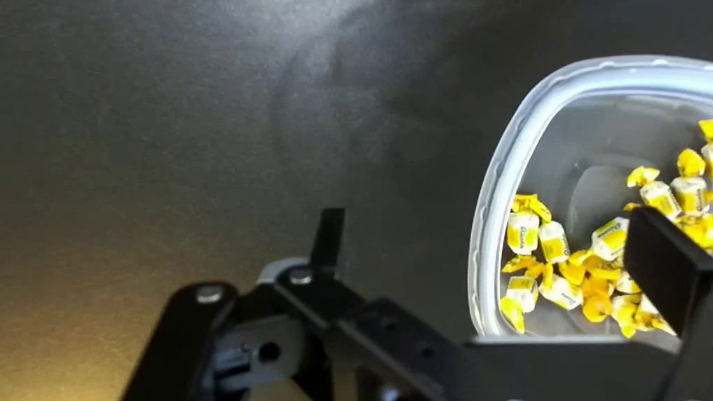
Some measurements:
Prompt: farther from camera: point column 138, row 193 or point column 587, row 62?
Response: point column 138, row 193

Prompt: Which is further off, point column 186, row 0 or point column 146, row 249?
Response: point column 146, row 249

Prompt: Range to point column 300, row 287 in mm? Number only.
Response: 111

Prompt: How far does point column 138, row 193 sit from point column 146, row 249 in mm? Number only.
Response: 37

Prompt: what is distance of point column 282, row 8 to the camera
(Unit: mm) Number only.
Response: 282

